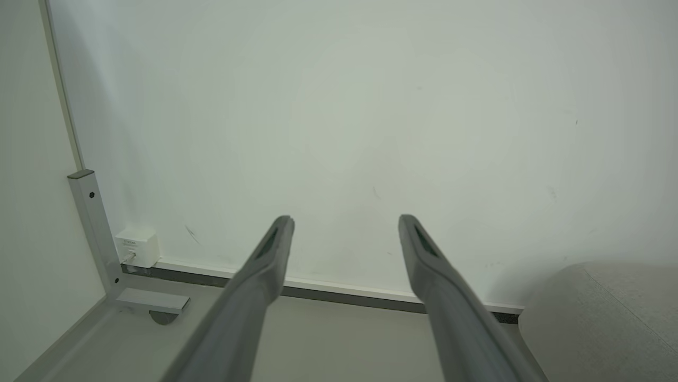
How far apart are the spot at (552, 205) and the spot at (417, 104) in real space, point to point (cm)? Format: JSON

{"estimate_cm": 42.5}

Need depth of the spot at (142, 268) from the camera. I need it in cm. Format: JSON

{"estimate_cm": 70.1}

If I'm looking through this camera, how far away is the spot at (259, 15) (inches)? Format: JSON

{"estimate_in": 18.9}

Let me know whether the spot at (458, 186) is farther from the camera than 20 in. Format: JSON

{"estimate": true}

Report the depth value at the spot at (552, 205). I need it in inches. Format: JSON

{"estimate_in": 24.2}

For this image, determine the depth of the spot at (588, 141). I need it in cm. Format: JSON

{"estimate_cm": 54.8}

